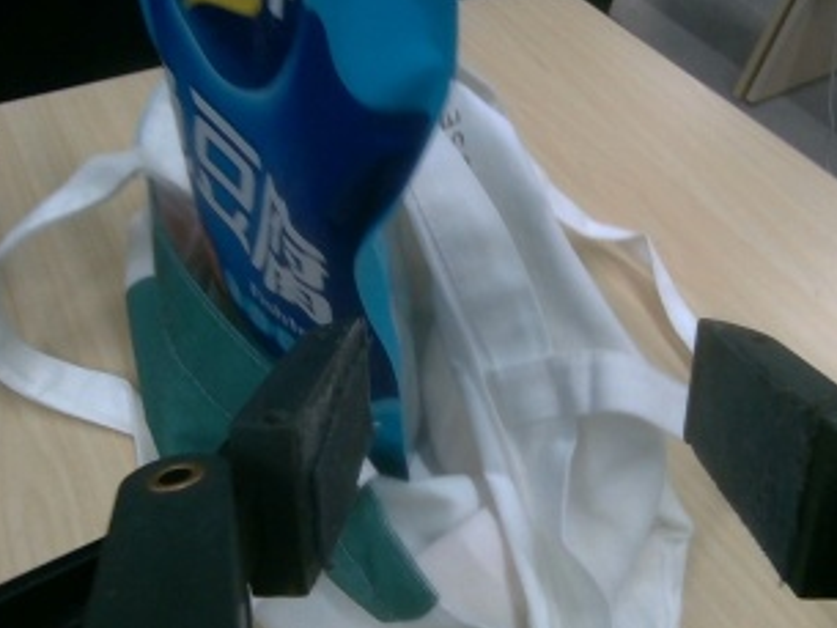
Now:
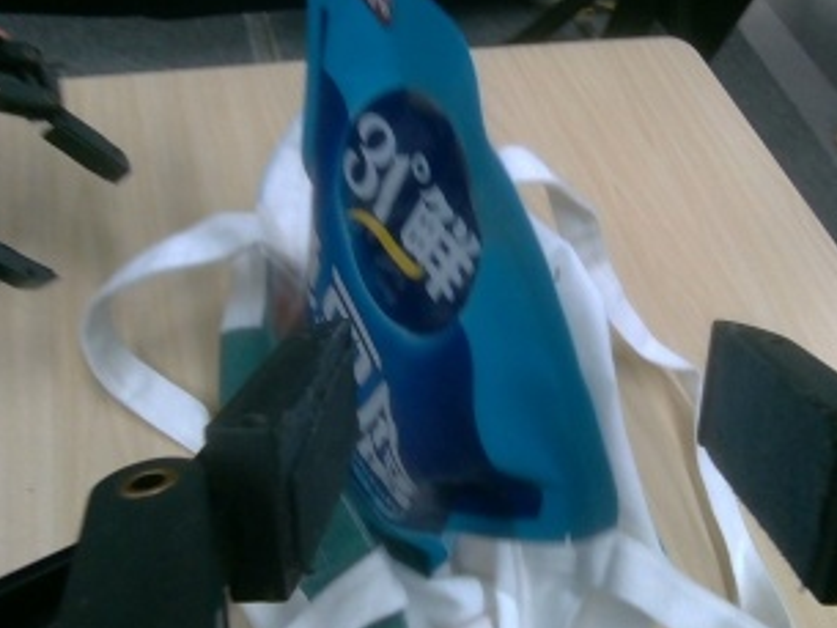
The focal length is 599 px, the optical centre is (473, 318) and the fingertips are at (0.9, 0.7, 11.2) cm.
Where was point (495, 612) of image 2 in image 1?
[491, 499]
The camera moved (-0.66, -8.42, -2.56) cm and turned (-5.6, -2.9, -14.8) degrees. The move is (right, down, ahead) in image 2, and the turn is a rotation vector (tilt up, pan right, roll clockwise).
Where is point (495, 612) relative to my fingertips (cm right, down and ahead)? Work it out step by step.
Match in image 1: (491, 499)
Lens distortion: small
Without the rotation = (491, 499) rotated by (5.6, 2.9, 14.8) degrees = (482, 440)
Parallax in y = 440 − 612 = -172 px
Pixels from centre = 440 − 318 = 122 px
Depth = (focal length × move down − pixels from centre × move ahead) ÷ parallax = (599 × (-8.42) − 122 × (-2.56)) ÷ (-172) = (-5043.58 − (-312.32)) ÷ (-172) = -4731.26 ÷ (-172) = 27.5 cm
Right of the camera ≈ 1.0 cm
Down from the camera ≈ 13.7 cm
Offset = (right, down, depth) − fingertips = (1.0, 13.7, 27.5) − (0.9, 0.7, 11.2) = (0.1, 13.0, 16.3) cm
Between the fingers? no
